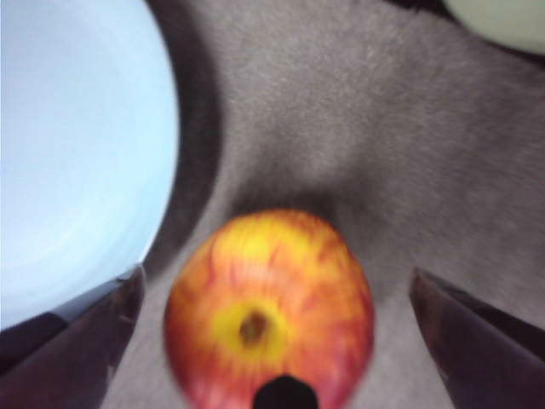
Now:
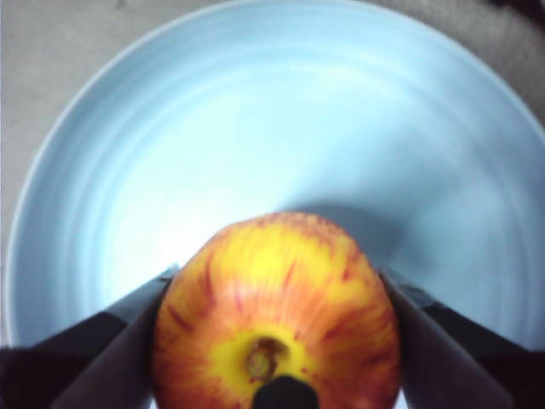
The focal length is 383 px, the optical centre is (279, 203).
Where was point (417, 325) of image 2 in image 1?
on the gripper
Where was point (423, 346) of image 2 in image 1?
on the gripper
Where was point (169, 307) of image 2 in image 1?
on the gripper
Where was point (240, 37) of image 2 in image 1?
out of view
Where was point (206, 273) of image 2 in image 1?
moved
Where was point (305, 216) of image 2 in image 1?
moved
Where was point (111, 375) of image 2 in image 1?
on the gripper
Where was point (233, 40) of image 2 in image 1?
out of view
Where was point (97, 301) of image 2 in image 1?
out of view
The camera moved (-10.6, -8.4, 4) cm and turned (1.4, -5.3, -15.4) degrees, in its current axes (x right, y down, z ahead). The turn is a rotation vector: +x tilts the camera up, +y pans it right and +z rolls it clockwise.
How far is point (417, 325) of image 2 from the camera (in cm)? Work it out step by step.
Match in image 1: it moves with the camera, so can't triangulate
Depth by eye: about 10.1 cm
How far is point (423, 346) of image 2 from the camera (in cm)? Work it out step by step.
Match in image 1: it moves with the camera, so can't triangulate
Depth by eye: about 9.8 cm
